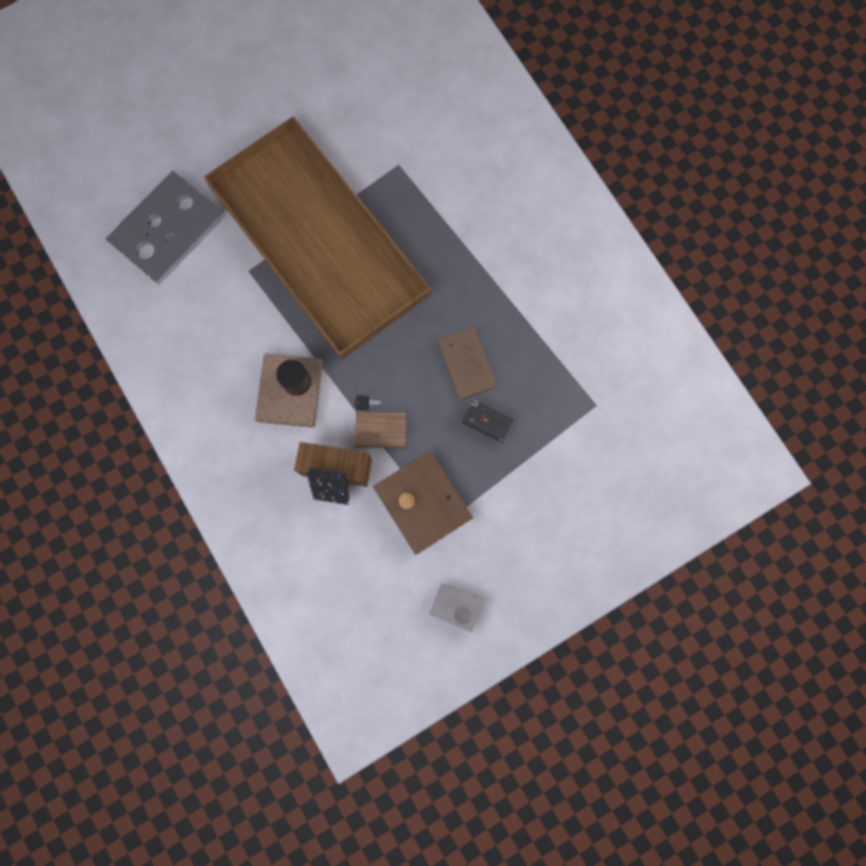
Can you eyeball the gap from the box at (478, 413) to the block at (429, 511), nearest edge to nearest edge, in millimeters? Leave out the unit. 68
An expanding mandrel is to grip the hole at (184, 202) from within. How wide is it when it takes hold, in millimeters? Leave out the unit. 27
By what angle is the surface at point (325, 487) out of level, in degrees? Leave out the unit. 74
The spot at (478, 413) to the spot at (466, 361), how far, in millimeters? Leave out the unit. 91
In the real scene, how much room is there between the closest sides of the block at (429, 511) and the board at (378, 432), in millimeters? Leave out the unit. 26
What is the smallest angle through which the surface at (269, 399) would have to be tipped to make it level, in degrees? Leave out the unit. 0
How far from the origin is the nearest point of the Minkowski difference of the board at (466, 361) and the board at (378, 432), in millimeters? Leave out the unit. 86
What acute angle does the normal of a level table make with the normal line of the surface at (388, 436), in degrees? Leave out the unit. 1
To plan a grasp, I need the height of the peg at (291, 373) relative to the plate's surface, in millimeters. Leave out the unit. 52
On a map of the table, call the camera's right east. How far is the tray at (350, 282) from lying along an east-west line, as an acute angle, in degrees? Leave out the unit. 53
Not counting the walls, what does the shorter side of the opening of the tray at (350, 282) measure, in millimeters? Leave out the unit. 172
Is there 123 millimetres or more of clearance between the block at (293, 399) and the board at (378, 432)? no
